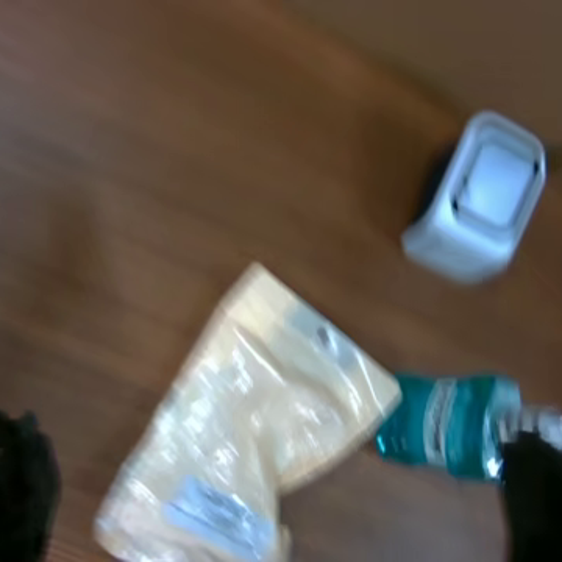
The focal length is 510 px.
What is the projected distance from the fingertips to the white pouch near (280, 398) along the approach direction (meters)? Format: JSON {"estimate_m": 0.248}
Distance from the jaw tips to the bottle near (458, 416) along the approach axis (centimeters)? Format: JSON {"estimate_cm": 20.2}
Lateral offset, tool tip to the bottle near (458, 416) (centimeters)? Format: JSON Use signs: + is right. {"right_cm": 12.0}
